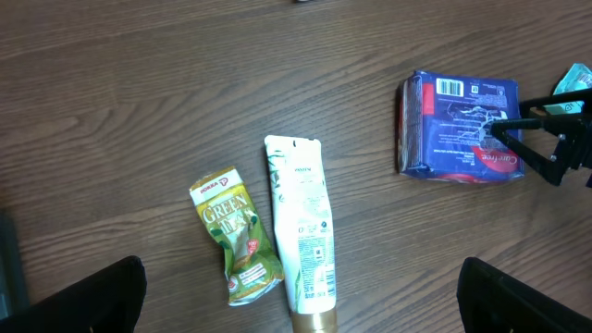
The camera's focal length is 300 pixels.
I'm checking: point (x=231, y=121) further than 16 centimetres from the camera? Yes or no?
yes

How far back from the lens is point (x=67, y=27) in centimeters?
roughly 35.0 centimetres

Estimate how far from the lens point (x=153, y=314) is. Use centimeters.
roughly 31.7 centimetres

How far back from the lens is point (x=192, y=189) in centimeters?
roughly 30.8 centimetres

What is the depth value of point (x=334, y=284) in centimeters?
roughly 31.0 centimetres

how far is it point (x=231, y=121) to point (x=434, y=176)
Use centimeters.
roughly 24.4 centimetres

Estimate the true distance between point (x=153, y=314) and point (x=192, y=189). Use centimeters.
roughly 14.3 centimetres

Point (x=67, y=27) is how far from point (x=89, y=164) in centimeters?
roughly 16.7 centimetres

